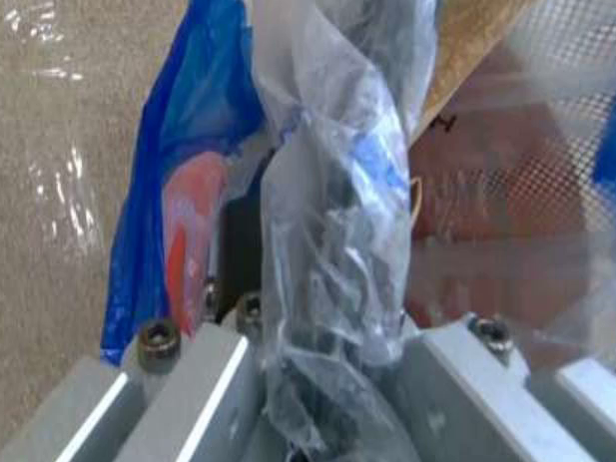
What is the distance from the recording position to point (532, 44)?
0.21 metres

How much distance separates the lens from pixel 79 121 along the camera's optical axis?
357 millimetres

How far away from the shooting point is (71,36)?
1.178 ft

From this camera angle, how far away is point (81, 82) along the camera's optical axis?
14.18 inches

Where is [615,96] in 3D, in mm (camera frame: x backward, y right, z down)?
(-208, 121, -41)

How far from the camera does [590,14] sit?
0.643 feet

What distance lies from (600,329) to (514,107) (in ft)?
0.26

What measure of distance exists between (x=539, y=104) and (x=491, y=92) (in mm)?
20

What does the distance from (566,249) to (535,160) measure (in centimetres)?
3.2

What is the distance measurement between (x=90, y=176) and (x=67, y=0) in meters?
0.11

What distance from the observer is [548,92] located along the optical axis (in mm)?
216

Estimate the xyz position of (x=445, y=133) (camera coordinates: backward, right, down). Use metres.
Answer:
(-0.232, 0.062, -0.034)

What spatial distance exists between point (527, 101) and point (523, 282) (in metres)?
0.06

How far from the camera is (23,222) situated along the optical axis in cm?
32.9

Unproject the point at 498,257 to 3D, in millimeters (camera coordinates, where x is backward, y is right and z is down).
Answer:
(-244, 88, 9)

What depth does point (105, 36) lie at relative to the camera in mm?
374

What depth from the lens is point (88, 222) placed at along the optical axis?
0.35 m

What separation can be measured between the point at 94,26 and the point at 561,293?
347 millimetres
